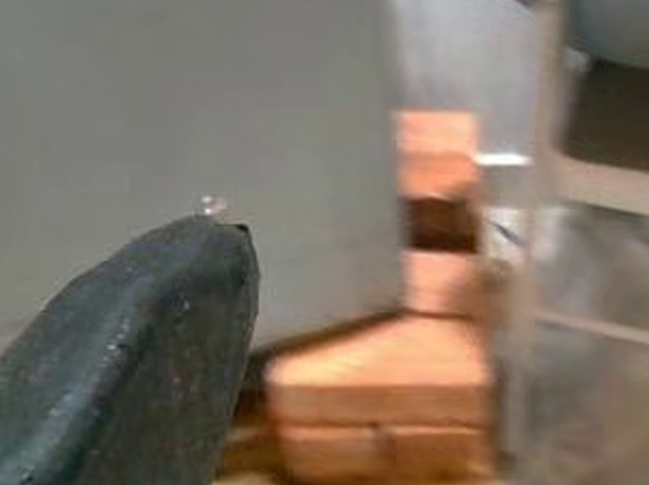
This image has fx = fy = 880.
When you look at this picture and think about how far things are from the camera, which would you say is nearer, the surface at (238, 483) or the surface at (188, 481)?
the surface at (188, 481)
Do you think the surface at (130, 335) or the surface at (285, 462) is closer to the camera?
the surface at (130, 335)
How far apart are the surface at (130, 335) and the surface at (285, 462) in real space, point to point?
86.9 cm
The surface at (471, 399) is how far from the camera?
81.2 cm
